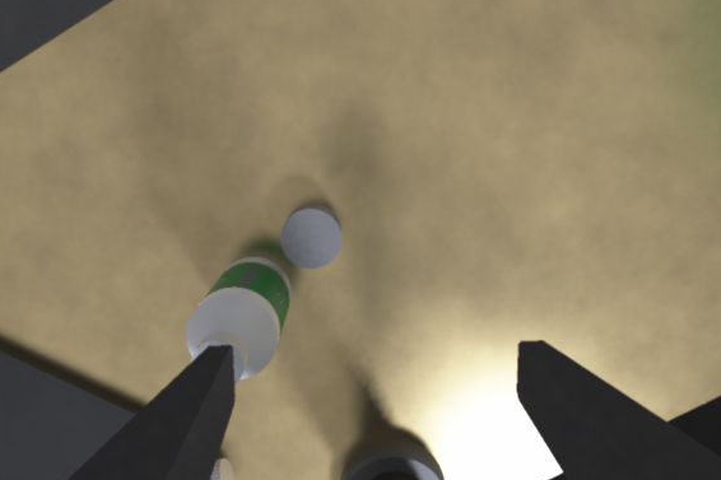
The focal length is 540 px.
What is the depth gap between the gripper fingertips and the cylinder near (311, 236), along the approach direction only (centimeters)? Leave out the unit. 26.2
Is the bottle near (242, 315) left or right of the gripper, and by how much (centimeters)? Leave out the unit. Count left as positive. 6.6
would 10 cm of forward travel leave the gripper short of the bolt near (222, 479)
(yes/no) yes
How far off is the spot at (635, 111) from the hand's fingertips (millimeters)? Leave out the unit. 357
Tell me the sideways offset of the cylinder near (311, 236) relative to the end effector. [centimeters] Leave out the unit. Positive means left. 2.7
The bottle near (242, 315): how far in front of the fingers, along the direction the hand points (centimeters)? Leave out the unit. 18.7
